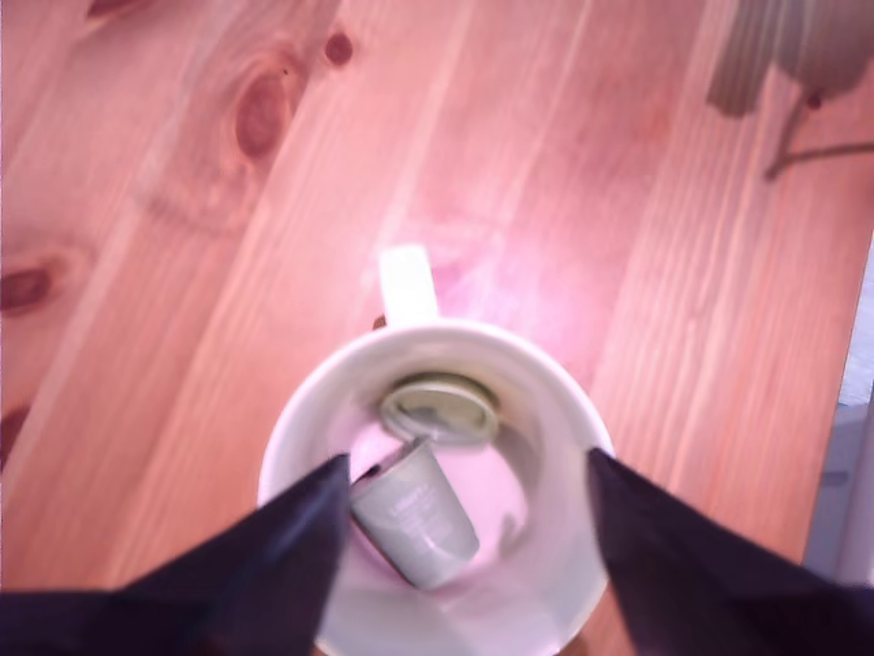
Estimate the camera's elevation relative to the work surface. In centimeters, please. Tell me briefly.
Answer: The camera is 22.0 centimetres above the work surface.
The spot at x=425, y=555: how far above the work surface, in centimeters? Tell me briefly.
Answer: Relative to the work surface, the height of the spot at x=425, y=555 is 4.5 centimetres.
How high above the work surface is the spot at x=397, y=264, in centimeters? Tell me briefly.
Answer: The spot at x=397, y=264 is 6.6 centimetres above the work surface.
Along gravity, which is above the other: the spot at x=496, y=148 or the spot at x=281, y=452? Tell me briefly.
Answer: Of the spot at x=496, y=148 and the spot at x=281, y=452, the spot at x=281, y=452 is higher.
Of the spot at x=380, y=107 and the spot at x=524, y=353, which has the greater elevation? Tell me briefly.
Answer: The one that's higher is the spot at x=524, y=353.
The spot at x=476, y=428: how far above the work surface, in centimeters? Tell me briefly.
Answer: Measured up from the work surface, the spot at x=476, y=428 is at 1.6 centimetres.
